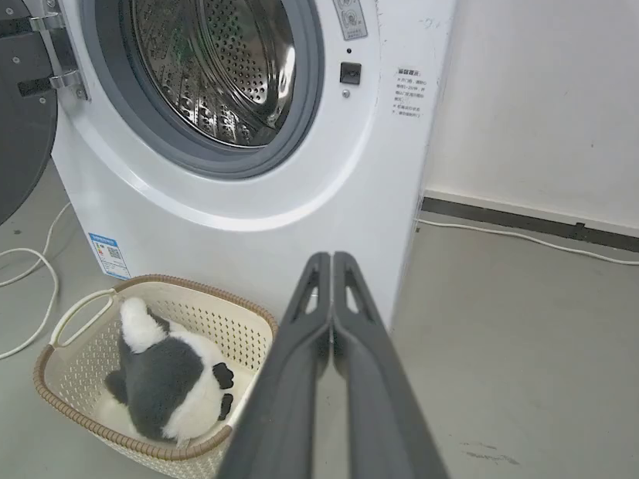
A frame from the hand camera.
Q: What's the depth of the point at (x=72, y=456) in this frame, in centimetres? No need to be exact.
A: 54cm
Q: Quick one: depth of the point at (x=390, y=181), in centimetres? No need to be exact.
A: 44cm
Q: How long would a straight line from the point at (x=390, y=181) to the point at (x=12, y=46) be, in centimetres? No need to be exact.
A: 50cm
Q: How far away does the point at (x=464, y=383) sit from the point where this was shot, in centimetres? No need to be exact.
A: 65cm
Q: Estimate the distance from the camera to the point at (x=126, y=267). Give it in centimetres. No need to be exact.
A: 75cm
Q: Say how far the point at (x=126, y=267) is from the point at (x=154, y=123). Give it in centimetres. No need to be exact.
A: 32cm
